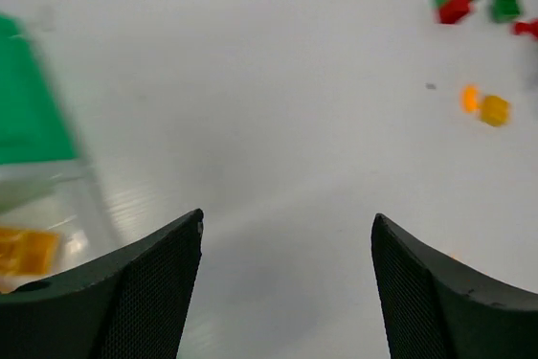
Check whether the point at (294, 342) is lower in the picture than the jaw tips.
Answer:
Yes
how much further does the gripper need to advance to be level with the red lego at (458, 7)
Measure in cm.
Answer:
38.7 cm
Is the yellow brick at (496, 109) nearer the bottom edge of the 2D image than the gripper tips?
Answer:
No
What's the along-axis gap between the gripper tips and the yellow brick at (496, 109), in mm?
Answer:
295 mm
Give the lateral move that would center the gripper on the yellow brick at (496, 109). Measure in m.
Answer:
Right by 0.256 m
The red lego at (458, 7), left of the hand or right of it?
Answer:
Right
